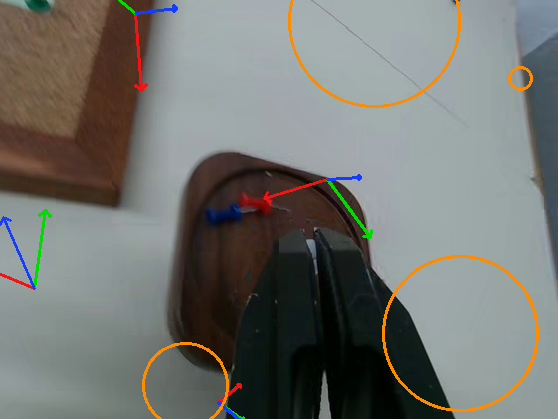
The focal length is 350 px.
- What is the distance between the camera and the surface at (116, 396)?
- approximately 10.7 cm
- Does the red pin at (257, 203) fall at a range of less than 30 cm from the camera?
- yes
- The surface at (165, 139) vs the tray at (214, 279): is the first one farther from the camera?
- yes
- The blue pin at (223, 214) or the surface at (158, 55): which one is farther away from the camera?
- the surface at (158, 55)
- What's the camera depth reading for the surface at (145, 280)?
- approximately 12.7 cm
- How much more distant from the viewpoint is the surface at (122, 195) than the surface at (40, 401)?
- approximately 3.5 cm
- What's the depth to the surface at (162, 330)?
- approximately 12.3 cm
